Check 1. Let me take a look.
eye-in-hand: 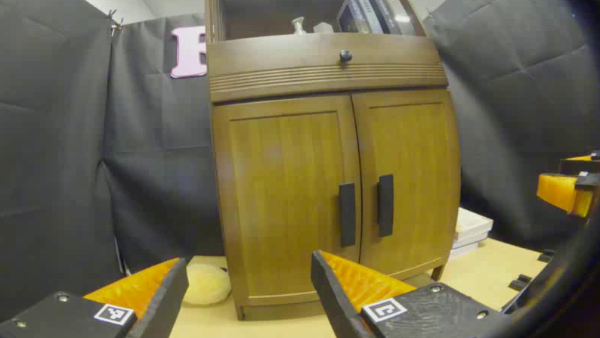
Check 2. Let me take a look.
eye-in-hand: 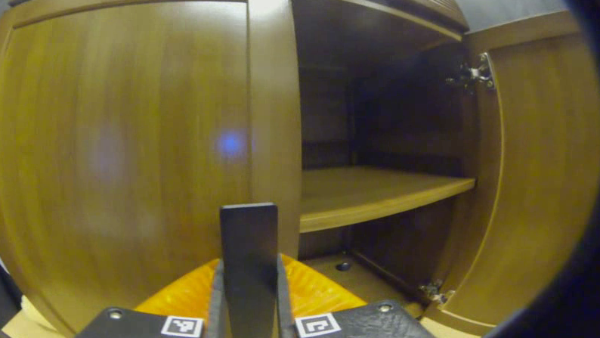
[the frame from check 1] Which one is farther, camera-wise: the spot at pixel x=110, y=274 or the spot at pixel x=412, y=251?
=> the spot at pixel x=110, y=274
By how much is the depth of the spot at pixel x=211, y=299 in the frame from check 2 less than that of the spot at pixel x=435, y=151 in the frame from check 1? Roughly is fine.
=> 350 millimeters
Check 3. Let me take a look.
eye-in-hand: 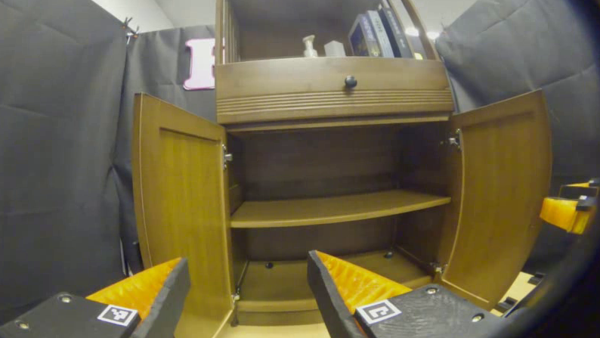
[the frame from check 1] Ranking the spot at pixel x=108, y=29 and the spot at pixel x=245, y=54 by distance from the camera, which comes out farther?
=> the spot at pixel x=108, y=29
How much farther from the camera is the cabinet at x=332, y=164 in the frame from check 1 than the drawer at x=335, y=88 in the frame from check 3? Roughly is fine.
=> 201 millimeters
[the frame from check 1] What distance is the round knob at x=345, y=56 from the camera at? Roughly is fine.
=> around 392 millimeters
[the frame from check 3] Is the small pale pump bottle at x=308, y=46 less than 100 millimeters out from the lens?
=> no
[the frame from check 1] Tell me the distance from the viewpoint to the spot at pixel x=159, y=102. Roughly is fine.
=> around 875 millimeters
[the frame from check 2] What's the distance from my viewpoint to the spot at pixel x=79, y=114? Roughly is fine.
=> around 102 millimeters
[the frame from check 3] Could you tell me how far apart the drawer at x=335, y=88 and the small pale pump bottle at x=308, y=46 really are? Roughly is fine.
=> around 154 millimeters
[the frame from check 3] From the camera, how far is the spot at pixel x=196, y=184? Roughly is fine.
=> around 145 millimeters
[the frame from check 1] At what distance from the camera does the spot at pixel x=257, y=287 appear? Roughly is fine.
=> around 395 millimeters
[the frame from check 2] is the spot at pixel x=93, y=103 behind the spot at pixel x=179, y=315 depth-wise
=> yes
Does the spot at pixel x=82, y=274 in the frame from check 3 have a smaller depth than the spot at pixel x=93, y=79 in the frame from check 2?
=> no
